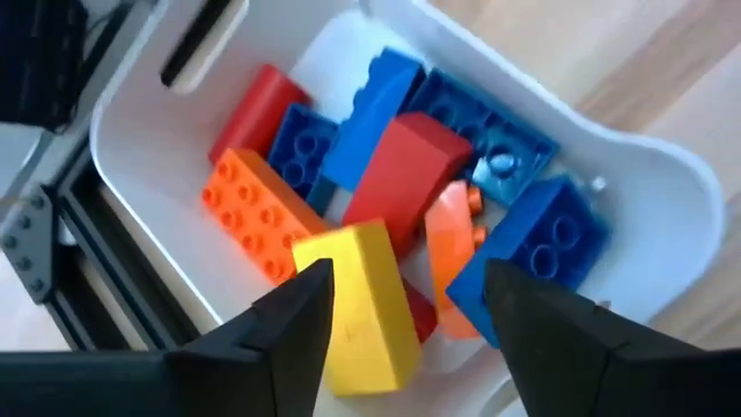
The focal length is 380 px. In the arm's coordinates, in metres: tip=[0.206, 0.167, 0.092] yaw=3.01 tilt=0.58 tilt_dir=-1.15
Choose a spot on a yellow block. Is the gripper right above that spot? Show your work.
Yellow block: pixel (360, 307)
Going straight down, the gripper lands at: (439, 273)
Gap right in the picture: about -0.024 m
Gap up in the picture: about -0.011 m
Picture right, in the arm's axes = (cos(yaw), sin(yaw)) = (cos(3.01), sin(3.01)) = (-0.991, 0.131)
Picture up, in the arm's axes = (-sin(yaw), cos(yaw)) = (-0.131, -0.991)
Move = gap right * picture right + gap up * picture up = -0.024 * (-0.991, 0.131) + (-0.011) * (-0.131, -0.991) = (0.025, 0.008) m
New position = tip + move = (0.206, 0.167) + (0.025, 0.008) = (0.231, 0.175) m
Length of the move = sqrt(0.025^2 + 0.008^2) = 0.026 m
Lined up (within 0.02 m)? 0.026 >= 0.02, so no
